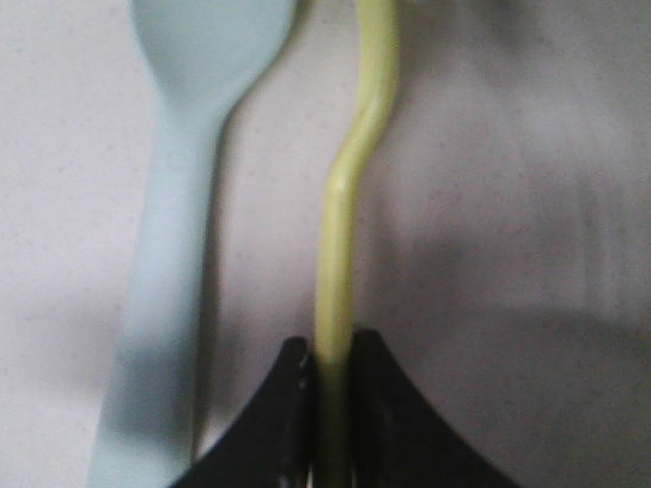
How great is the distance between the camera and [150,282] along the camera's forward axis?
0.119 m

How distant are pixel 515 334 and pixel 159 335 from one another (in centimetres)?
7.4

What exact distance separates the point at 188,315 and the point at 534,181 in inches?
2.96

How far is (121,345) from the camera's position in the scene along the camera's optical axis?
123 mm

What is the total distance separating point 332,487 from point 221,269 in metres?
0.047

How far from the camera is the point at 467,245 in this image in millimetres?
123

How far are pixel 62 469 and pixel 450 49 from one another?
12.0 cm

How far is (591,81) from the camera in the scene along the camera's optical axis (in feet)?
0.386

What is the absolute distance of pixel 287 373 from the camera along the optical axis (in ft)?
0.319

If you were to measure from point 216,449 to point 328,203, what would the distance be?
0.050 meters

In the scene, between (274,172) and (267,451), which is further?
(274,172)

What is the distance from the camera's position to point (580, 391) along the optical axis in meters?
0.125

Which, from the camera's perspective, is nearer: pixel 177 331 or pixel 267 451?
pixel 267 451

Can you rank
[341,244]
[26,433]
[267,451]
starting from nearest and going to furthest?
[267,451] → [341,244] → [26,433]

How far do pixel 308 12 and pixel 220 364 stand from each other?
0.074 metres

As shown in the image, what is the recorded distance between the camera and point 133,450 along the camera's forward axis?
123mm

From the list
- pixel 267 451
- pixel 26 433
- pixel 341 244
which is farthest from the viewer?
pixel 26 433

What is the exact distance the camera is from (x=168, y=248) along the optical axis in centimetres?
11.8

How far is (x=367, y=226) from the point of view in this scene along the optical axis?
12.3 cm

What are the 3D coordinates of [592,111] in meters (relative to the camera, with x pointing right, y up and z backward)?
(0.053, 0.026, -0.117)

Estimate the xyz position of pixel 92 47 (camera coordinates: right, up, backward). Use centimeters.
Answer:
(-4.7, 4.0, -11.9)

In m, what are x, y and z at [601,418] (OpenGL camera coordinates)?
(0.057, -0.036, -0.125)

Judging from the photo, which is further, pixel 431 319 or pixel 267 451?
pixel 431 319
